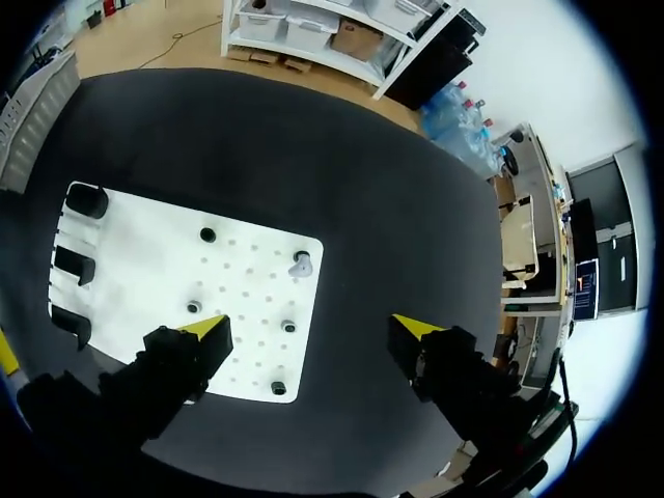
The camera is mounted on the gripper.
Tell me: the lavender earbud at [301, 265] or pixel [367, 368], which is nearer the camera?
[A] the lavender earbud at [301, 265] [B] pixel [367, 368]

[A]

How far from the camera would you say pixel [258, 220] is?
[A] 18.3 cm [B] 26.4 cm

[A]

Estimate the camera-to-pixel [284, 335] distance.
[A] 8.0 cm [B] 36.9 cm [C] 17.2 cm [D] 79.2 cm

[C]

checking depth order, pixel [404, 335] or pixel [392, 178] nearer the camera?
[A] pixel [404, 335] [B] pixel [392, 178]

[A]

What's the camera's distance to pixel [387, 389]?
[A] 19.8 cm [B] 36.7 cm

[A]

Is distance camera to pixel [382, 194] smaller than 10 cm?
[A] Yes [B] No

[B]

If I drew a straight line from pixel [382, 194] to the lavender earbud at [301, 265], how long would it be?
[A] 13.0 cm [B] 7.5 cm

[A]

